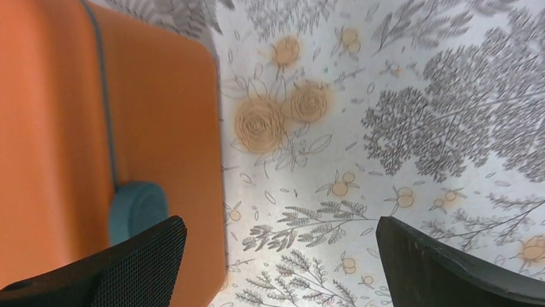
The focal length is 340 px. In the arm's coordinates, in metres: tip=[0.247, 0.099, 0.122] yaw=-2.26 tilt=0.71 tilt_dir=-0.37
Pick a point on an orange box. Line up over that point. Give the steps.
Orange box: at (28, 183)
Going straight down, the gripper lands at: (322, 176)
Gap right in the picture ~ -0.090 m
Gap up in the picture ~ 0.022 m (measured in the arm's xy plane; from this camera angle, the point appears below the landing spot)
Picture right, in the arm's axes = (cos(yaw), sin(yaw)) = (cos(-2.26), sin(-2.26)) = (-0.636, -0.772)
Picture up, in the arm's axes = (-sin(yaw), cos(yaw)) = (0.772, -0.636)
Move = gap right * picture right + gap up * picture up = -0.090 * (-0.636, -0.772) + 0.022 * (0.772, -0.636) = (0.074, 0.055) m
New position = tip + move = (0.247, 0.099) + (0.074, 0.055) = (0.321, 0.154) m
Distance to move = sqrt(0.074**2 + 0.055**2) = 0.092 m
Lined up to begin with (within 0.02 m)? 0.092 >= 0.02, so no
